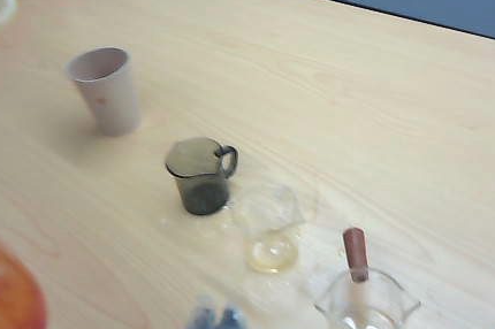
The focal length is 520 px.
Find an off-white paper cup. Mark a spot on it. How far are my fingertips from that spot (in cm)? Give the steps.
Where the fingertips would meet: pixel (218, 319), depth ≈ 9.6 cm
Off-white paper cup: pixel (98, 71), depth ≈ 65.5 cm
Forward = object depth - fingertip depth = 65.5 - 9.6 = 55.9 cm
Right of the fingertips ≈ -20.3 cm
Down from the fingertips ≈ -9.2 cm
Straight-line distance = √(forward² + right² + down²) = √(55.9² + (-20.3)² + (-9.2)²) = 60.2 cm
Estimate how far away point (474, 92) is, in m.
0.650
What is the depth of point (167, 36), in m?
0.841
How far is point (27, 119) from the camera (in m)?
0.709
